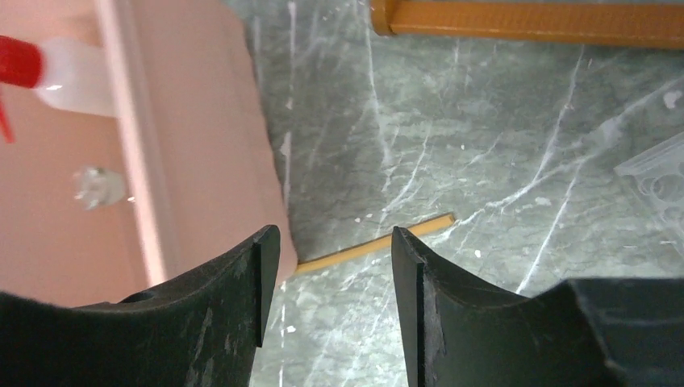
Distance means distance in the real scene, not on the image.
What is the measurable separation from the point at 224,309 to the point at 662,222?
9.45 inches

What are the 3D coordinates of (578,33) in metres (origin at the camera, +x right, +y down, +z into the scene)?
(0.128, -0.088, 0.193)

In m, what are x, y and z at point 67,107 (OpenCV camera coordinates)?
(-0.235, -0.070, 0.289)

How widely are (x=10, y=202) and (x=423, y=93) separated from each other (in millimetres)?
334

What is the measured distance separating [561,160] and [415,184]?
3.75 inches

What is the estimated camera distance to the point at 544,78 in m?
0.22

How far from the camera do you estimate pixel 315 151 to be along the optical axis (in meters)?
0.30

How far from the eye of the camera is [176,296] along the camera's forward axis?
0.07 m

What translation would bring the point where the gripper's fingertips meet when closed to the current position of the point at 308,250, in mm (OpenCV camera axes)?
(-29, 32, 154)

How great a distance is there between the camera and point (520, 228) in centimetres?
23.2

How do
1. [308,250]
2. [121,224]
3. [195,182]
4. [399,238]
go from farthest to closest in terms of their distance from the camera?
[121,224] > [308,250] > [195,182] > [399,238]

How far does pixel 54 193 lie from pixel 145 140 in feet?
0.66

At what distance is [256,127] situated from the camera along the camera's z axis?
0.953 feet

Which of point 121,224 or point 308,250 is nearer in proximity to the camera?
point 308,250

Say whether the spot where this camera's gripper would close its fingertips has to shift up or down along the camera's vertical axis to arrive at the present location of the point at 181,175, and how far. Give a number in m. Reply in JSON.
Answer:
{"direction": "up", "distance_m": 0.028}

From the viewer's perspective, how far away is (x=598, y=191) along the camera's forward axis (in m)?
0.21

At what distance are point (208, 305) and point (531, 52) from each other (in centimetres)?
24.0

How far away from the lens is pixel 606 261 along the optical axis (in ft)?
0.69

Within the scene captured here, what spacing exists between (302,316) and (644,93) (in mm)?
291

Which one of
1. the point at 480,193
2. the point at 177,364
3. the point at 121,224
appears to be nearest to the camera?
the point at 177,364

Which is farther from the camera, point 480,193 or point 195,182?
point 480,193

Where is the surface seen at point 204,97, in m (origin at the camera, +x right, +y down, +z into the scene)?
(-0.094, -0.062, 0.229)

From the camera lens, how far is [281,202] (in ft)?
0.99

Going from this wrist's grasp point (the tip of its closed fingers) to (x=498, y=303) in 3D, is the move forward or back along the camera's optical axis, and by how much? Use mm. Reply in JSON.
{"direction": "back", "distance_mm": 83}

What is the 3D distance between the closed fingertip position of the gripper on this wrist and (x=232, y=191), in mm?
111

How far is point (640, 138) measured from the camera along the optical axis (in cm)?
20.2

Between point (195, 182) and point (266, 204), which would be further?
point (266, 204)
